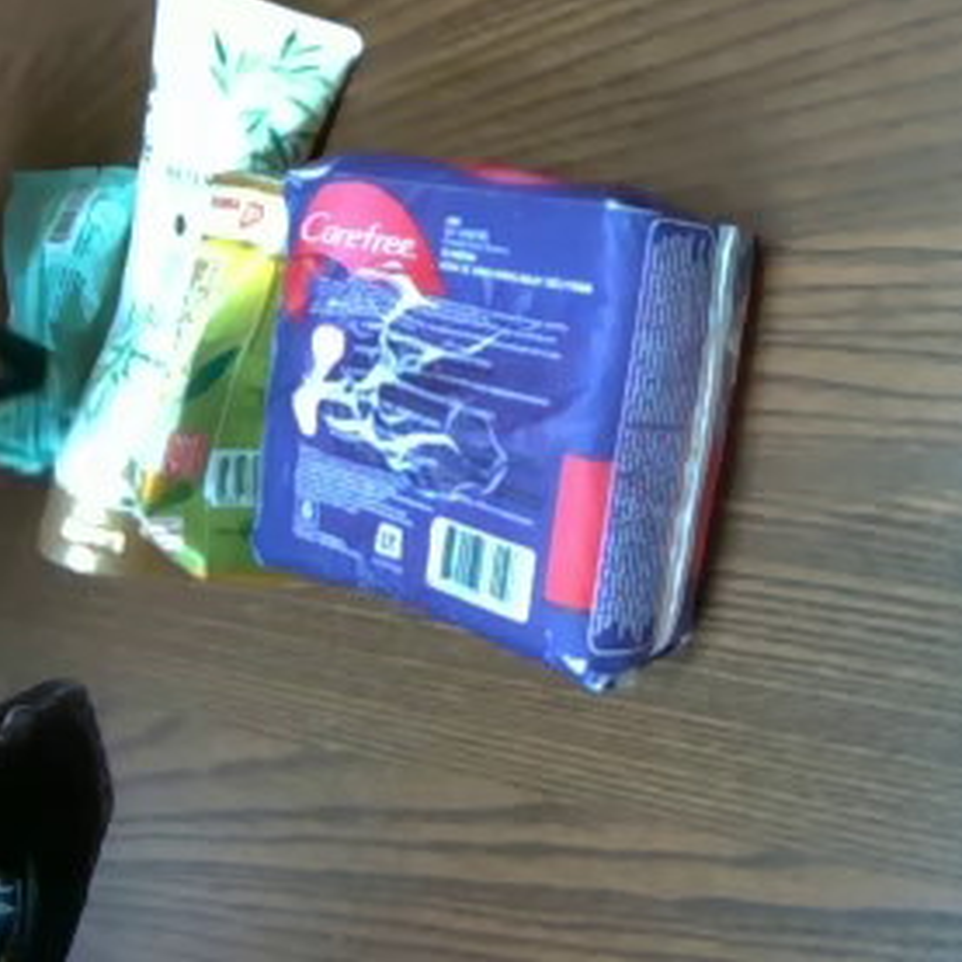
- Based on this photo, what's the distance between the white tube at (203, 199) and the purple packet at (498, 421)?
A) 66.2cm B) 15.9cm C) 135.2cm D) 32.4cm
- B
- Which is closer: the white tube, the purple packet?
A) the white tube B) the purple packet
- B
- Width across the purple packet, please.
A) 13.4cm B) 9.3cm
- A
